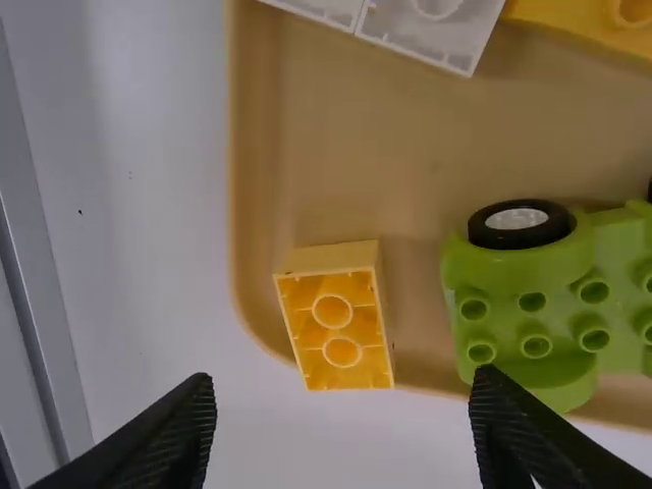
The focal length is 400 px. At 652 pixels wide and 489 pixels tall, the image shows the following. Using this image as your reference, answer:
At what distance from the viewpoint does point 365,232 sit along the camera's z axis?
0.460ft

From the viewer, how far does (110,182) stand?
0.488 ft

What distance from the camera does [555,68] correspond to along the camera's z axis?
0.365 ft

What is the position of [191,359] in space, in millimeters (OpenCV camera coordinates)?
(-65, 50, 179)

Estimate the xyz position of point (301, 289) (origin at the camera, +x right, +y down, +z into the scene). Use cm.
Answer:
(-1.1, 1.4, 13.2)

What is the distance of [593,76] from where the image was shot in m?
0.111

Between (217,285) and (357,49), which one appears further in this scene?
(217,285)

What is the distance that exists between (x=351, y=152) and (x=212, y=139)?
0.159 ft

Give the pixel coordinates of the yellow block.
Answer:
(342, 317)

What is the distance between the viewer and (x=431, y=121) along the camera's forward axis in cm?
12.2

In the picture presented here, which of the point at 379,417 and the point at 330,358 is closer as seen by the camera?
the point at 330,358

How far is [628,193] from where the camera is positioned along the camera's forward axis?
0.399 feet

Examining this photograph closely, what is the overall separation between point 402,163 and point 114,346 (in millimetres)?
154

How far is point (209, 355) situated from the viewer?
0.578 feet

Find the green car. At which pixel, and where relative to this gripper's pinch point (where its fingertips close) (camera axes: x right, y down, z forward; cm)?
(541, 306), offset (5.9, -1.8, 2.0)

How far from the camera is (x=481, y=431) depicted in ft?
0.289

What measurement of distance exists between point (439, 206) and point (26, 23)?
14.8cm

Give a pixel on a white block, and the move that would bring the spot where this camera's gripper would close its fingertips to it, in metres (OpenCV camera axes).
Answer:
(428, 26), offset (0.024, -0.091, 0.007)

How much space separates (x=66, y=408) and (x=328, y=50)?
0.212m

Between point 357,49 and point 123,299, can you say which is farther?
point 123,299
